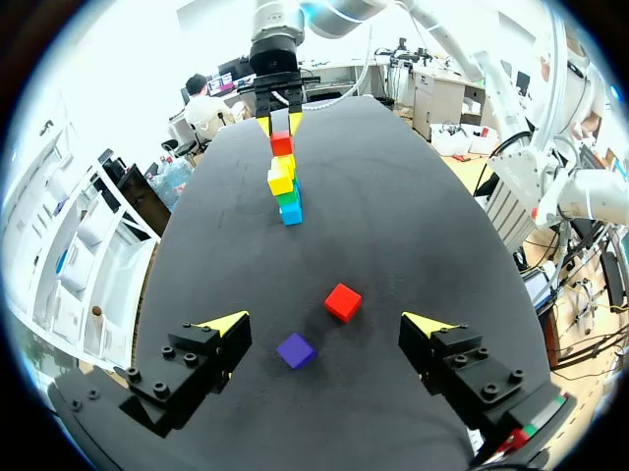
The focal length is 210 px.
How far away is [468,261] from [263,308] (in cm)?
30.0

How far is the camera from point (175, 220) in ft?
1.343

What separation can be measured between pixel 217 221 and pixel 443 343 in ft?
1.364

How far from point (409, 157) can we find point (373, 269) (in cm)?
29.7

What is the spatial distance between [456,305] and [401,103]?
300.6 cm

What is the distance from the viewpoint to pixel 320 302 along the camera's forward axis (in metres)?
0.256

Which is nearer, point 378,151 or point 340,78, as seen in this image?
point 378,151

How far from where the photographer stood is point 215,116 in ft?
5.065

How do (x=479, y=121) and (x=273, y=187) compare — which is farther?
(x=479, y=121)

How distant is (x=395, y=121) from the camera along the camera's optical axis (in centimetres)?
54.4

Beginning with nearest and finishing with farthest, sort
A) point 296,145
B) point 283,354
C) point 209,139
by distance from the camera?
point 283,354, point 296,145, point 209,139

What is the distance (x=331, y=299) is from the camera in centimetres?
22.8

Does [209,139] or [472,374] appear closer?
[472,374]

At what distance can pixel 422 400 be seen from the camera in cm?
16.1

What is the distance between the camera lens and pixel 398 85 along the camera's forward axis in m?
2.083

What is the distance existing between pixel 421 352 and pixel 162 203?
84.73 inches

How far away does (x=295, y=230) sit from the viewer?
0.333 meters

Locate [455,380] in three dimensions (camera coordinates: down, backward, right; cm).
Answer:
(4.8, -4.7, 4.5)

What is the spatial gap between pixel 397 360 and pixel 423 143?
19.41 inches

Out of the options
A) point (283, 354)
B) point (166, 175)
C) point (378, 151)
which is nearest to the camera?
point (283, 354)

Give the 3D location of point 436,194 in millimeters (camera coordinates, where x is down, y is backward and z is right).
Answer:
(-84, -336, 208)

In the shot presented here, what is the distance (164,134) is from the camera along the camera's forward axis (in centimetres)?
191.5

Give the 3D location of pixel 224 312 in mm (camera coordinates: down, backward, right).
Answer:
(105, -263, -144)
